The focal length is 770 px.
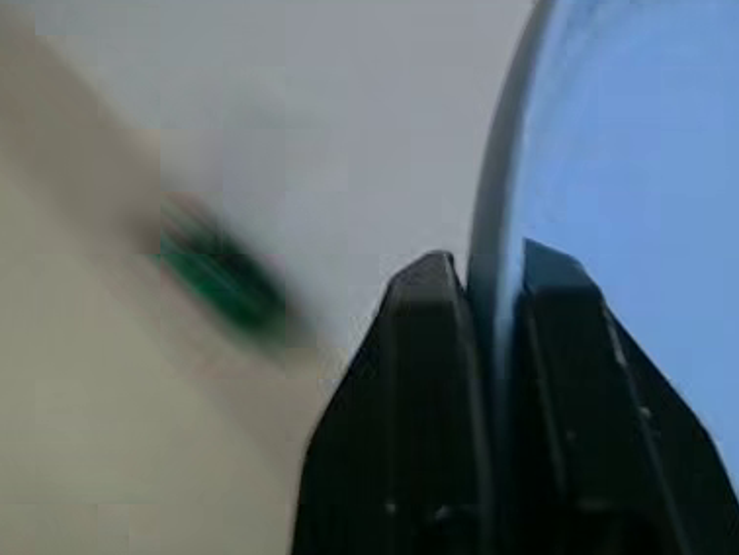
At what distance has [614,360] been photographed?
70mm

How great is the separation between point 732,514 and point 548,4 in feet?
0.198

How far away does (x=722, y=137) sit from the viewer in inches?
5.57

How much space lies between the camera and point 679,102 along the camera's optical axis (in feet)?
0.444

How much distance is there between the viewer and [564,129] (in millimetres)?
119

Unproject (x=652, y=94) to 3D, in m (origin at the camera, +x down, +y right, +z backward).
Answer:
(-0.032, 0.050, -0.131)

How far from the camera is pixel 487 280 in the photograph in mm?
79

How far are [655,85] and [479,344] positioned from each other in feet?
0.257

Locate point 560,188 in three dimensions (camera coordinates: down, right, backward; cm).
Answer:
(-1.4, 2.9, -11.7)

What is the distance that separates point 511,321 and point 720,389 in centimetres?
7.5

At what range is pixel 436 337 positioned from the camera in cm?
7.3

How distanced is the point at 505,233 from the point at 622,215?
5.5cm

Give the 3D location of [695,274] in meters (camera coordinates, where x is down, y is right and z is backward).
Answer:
(0.000, 0.058, -0.134)

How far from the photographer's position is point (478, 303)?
81 mm

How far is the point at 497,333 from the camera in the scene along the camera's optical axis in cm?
7.7

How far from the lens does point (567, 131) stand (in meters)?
0.120
